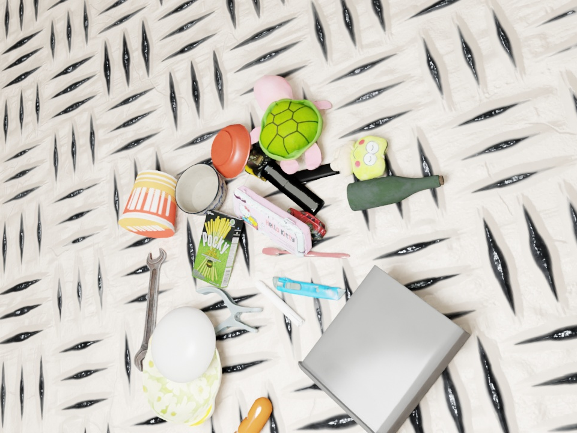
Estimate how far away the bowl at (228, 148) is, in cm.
120.4
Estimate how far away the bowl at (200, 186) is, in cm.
121.5
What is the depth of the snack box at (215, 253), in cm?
116.0
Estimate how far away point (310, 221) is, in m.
1.074
